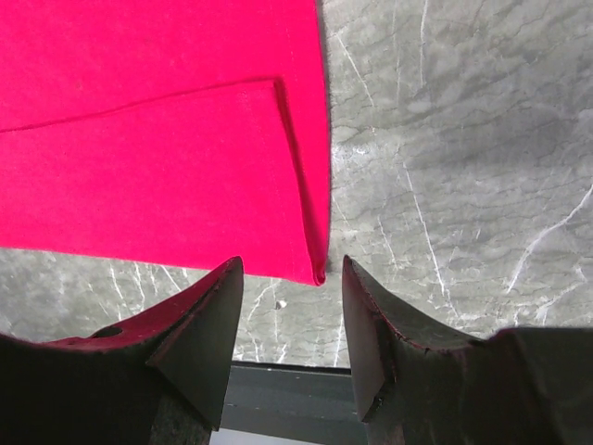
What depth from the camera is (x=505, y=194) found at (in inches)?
6.85

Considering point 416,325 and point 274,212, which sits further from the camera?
point 274,212

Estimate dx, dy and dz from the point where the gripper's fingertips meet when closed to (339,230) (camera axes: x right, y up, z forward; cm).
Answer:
(2.6, 1.3, 6.8)

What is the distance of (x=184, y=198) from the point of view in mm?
238

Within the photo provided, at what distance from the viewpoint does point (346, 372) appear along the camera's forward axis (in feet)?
0.97

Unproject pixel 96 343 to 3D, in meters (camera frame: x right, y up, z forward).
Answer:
(-0.036, -0.022, 0.063)

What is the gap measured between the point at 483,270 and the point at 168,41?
0.21m

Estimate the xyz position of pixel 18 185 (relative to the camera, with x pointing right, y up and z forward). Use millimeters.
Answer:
(-229, 28, 289)

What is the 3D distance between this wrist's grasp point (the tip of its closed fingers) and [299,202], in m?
0.06

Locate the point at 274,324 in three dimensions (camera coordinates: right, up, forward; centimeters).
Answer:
(-2.3, -8.3, 29.0)

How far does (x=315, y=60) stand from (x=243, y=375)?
295 mm

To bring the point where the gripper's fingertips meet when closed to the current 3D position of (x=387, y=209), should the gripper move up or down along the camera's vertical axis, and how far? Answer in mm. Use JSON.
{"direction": "up", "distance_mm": 24}

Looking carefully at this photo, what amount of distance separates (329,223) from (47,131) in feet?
0.66

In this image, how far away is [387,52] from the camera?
156mm

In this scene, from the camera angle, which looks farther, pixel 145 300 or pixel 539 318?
pixel 145 300

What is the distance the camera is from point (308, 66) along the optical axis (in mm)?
168

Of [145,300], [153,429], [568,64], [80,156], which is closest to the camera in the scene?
[153,429]

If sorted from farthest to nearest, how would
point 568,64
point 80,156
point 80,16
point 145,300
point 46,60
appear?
point 145,300
point 80,156
point 46,60
point 80,16
point 568,64

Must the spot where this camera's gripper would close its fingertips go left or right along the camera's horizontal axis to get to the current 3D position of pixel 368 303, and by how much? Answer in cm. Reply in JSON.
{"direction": "right", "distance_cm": 2.2}

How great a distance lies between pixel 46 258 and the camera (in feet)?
1.14

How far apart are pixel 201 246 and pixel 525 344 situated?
243 mm

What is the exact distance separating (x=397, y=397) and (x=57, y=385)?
0.05 m

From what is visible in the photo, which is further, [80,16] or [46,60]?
[46,60]

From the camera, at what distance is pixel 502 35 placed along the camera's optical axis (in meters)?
0.14

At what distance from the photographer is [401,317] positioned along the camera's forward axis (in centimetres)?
8.5

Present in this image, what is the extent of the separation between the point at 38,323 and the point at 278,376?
1.062 ft

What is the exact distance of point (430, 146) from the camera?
173mm
